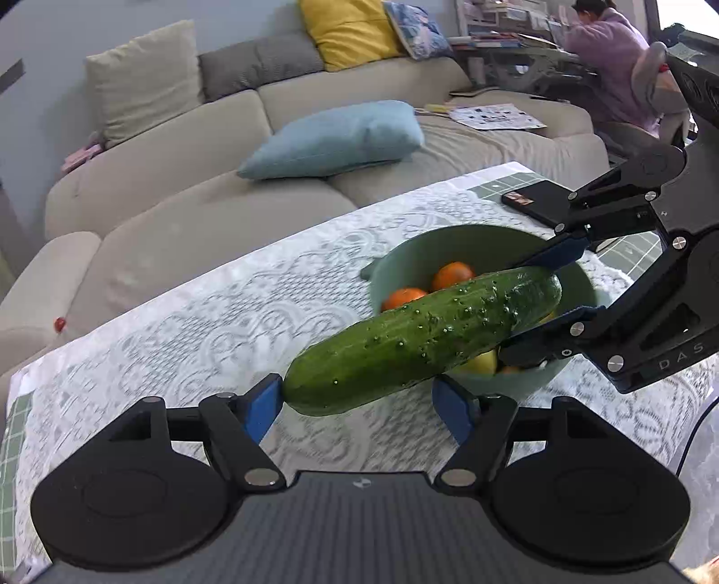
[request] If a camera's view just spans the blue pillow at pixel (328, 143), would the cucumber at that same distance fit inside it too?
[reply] yes
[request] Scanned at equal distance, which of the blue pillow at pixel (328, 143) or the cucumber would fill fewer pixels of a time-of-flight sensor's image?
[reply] the cucumber
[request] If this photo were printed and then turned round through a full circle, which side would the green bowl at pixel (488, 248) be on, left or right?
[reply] right
